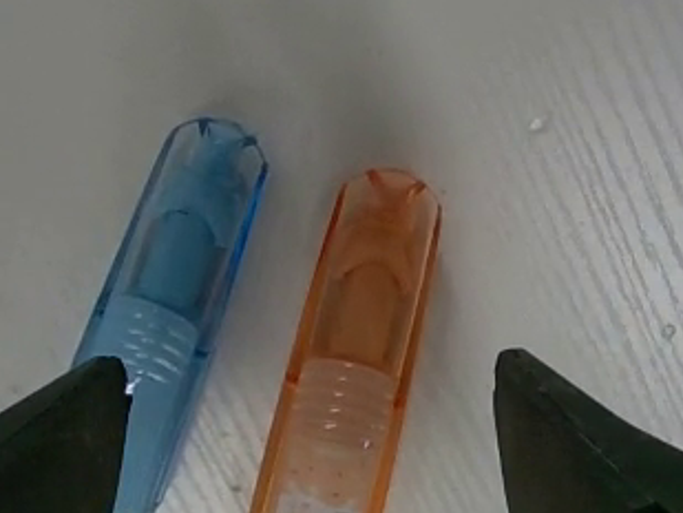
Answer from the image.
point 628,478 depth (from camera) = 89mm.
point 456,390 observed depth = 179mm.
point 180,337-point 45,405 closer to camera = Point 45,405.
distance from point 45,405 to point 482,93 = 98mm.
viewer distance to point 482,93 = 166mm.
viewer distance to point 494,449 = 181mm.
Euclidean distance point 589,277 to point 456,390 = 35mm.
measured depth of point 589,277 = 173mm.
